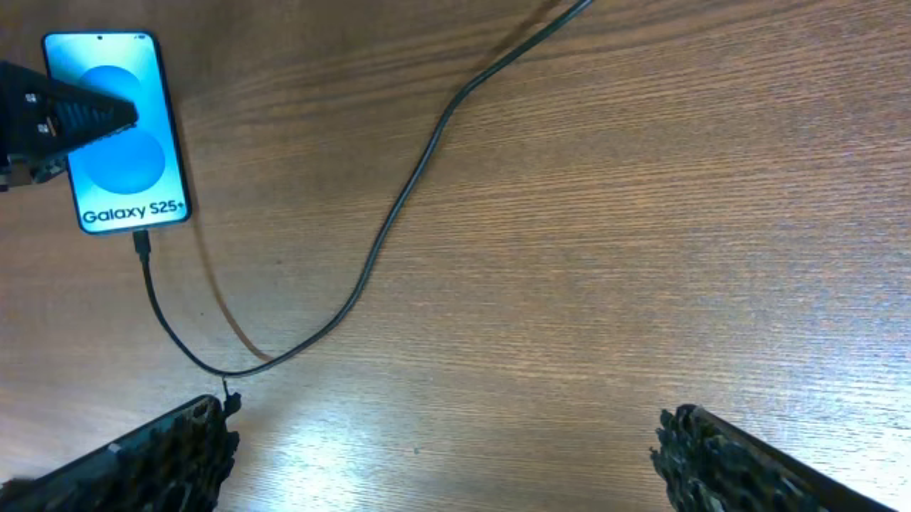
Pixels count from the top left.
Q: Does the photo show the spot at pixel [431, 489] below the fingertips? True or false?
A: True
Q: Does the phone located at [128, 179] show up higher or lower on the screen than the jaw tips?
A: Higher
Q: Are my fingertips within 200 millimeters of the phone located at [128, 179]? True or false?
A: False
